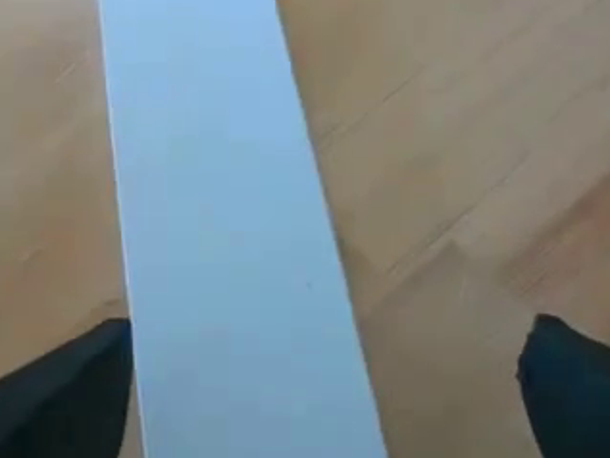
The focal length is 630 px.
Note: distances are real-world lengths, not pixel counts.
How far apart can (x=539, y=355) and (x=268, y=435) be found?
0.213 feet

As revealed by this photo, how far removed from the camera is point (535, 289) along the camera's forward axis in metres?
0.158

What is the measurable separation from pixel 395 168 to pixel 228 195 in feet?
0.150

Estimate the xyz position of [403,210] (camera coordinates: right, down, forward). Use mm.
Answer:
(25, -5, 166)

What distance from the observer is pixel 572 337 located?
99mm

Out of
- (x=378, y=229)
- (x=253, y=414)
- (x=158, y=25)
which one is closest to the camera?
(x=253, y=414)

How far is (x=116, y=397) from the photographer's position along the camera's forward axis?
9.6cm

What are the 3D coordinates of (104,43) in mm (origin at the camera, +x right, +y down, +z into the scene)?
(-59, -55, 182)

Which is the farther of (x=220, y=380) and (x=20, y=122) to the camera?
(x=20, y=122)

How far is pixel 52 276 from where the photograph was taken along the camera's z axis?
0.157m

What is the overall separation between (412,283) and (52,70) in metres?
0.122

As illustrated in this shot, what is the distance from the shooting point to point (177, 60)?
0.180 m

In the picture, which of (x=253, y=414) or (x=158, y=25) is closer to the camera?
(x=253, y=414)

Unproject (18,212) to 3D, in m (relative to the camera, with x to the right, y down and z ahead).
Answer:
(-0.077, -0.004, 0.163)

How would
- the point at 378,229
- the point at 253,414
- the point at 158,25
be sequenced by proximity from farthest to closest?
the point at 158,25 → the point at 378,229 → the point at 253,414

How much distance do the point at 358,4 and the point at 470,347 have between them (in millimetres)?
108

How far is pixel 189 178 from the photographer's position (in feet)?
0.541

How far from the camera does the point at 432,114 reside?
0.178 m

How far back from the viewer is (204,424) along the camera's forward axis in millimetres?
139

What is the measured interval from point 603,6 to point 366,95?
79mm

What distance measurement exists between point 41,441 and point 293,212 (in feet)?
0.326

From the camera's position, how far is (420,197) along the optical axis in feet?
0.550

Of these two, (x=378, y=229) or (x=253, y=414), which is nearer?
(x=253, y=414)
